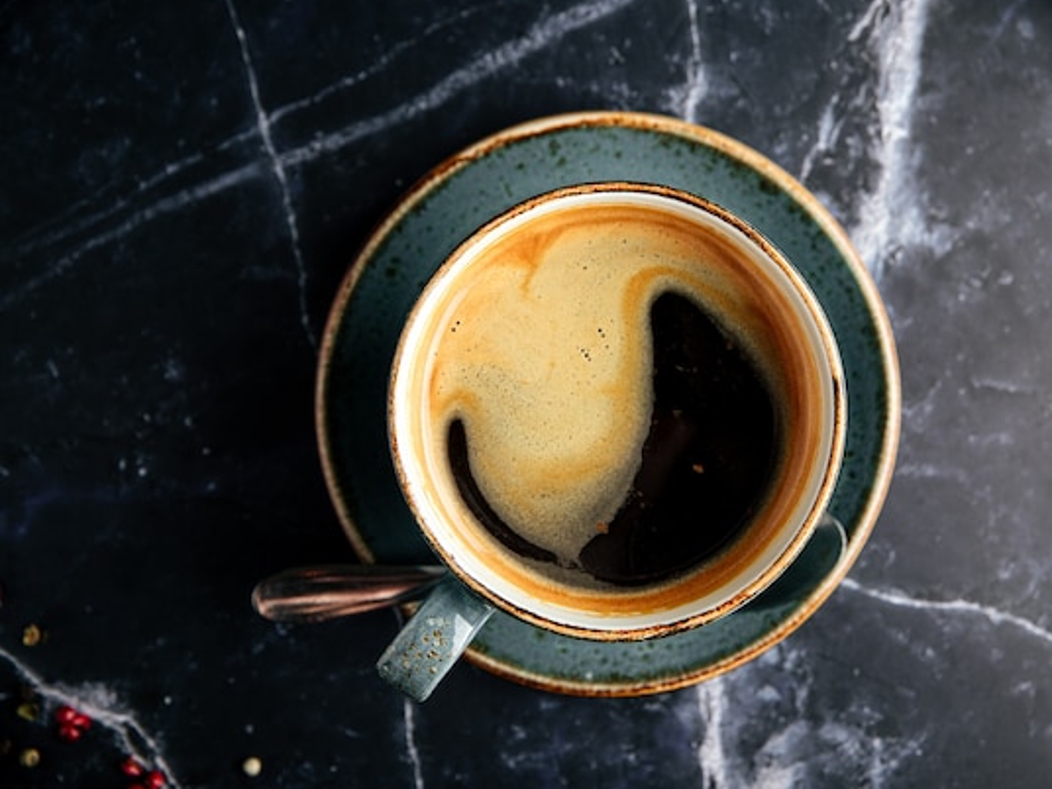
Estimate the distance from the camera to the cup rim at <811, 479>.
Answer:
42.5cm
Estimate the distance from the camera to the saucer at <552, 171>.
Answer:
45.5cm
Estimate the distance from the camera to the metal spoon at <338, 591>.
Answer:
45.0cm
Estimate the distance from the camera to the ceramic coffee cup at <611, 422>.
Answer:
44.6cm
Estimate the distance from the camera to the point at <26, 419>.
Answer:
50.9cm
